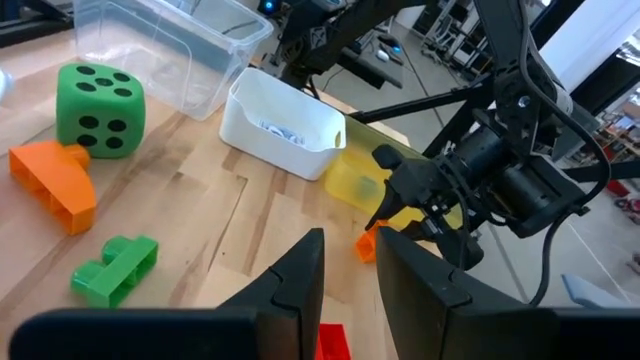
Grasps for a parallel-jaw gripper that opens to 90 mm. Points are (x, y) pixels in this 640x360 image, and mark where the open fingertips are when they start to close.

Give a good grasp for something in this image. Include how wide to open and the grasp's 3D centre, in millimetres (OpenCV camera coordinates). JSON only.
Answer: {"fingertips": [[82, 256], [145, 290]], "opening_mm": 61, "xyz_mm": [-186, 81, 286]}

